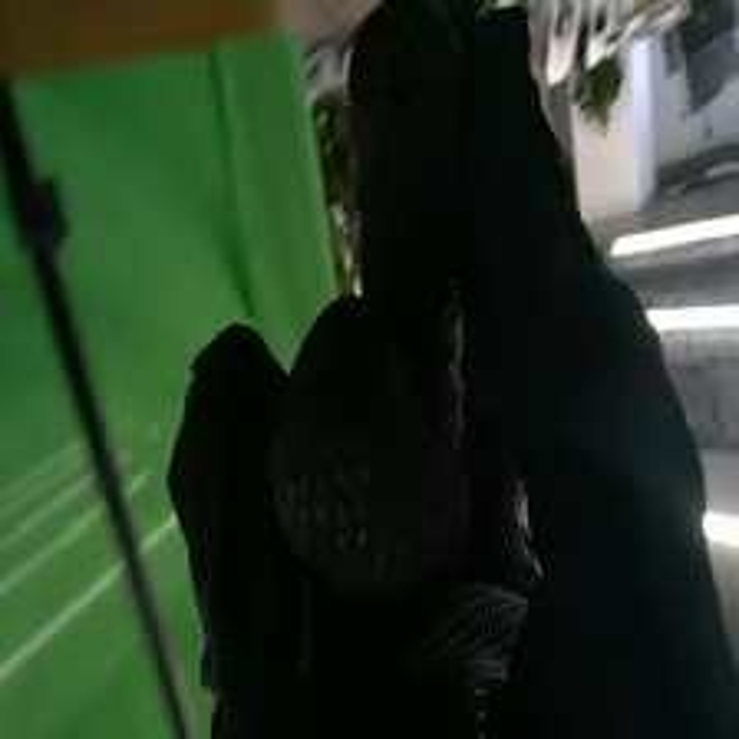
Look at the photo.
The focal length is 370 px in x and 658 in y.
depth from camera for the point at column 70, row 552
In m, please. Format: JSON
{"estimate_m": 0.944}
Estimate the camera's range to the point at column 192, row 301. In m, please. Format: JSON
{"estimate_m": 1.201}
Please report the distance between the lens and the point at column 120, row 199. In m, please. Format: JSON
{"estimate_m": 1.062}
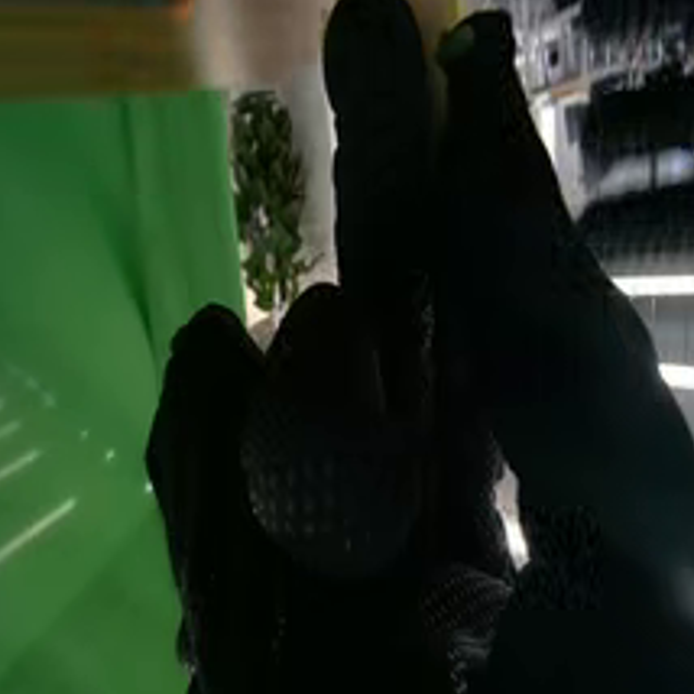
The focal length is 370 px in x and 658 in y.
depth from camera for the point at column 17, row 303
In m, please. Format: JSON
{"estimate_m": 0.949}
Estimate the camera's range to the point at column 183, row 160. In m, please. Format: JSON
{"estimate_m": 1.251}
Please report the distance between the lens and the point at column 69, row 517. In m, please. Format: JSON
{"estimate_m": 1.043}
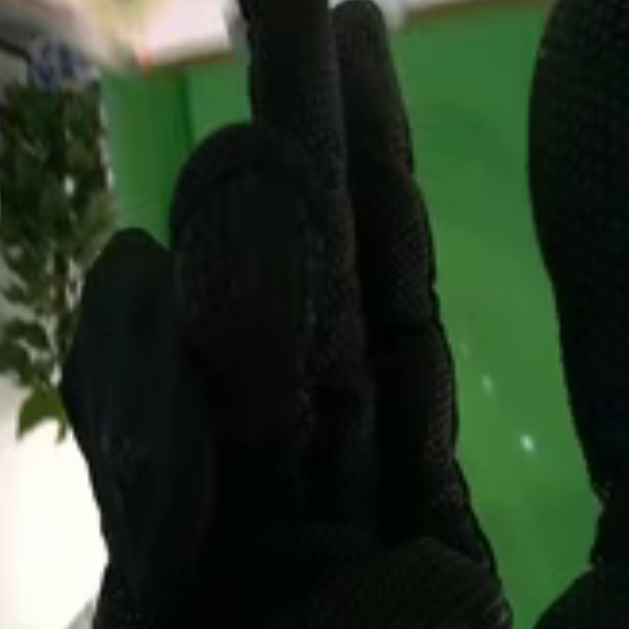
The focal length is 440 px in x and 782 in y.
depth from camera for the point at column 44, row 194
In m, please. Format: JSON
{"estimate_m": 2.479}
Estimate the camera's range to the point at column 468, row 268. In m, please. Format: JSON
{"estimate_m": 1.187}
Please report the distance between the lens and the point at column 542, row 410. In m, please. Format: JSON
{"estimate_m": 1.232}
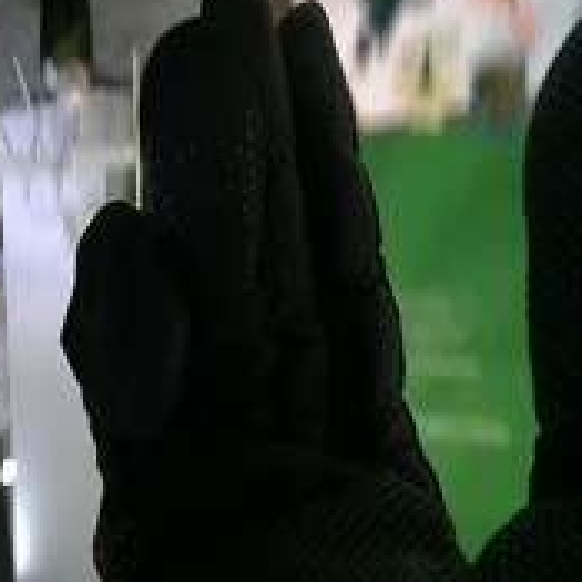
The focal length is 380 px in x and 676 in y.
depth from camera for the point at column 58, row 557
In m, please. Format: JSON
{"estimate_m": 2.854}
Estimate the camera's range to the point at column 414, row 267. In m, please. Format: JSON
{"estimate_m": 1.241}
Please report the distance between the lens and the point at column 21, row 370. In m, please. Format: JSON
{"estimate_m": 2.838}
